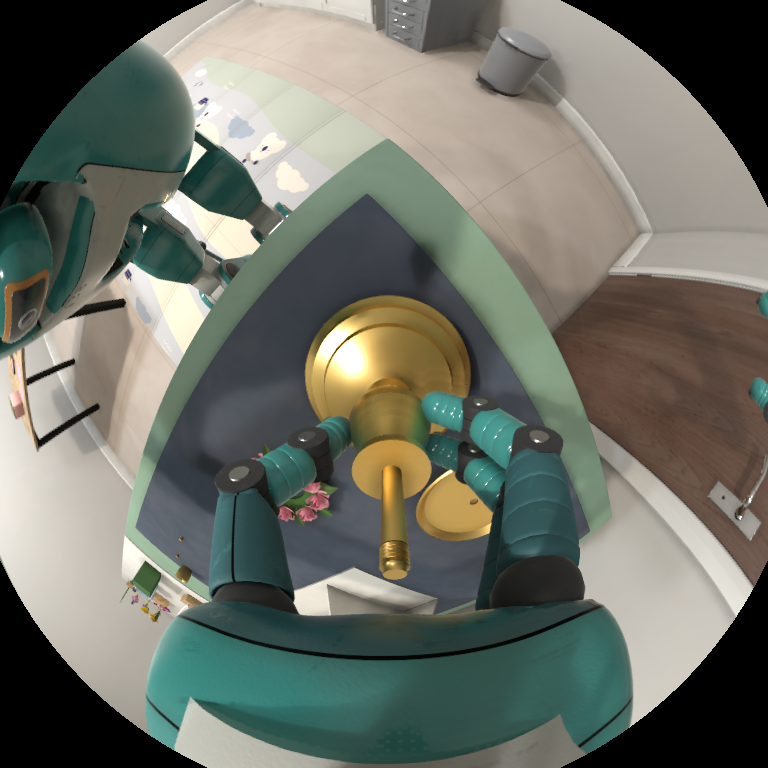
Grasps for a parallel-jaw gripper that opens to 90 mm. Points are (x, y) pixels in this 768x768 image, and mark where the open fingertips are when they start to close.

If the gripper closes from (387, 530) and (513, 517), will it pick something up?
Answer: No

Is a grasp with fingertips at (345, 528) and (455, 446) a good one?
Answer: Yes

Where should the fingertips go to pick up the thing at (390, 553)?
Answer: [[347, 495], [438, 492]]

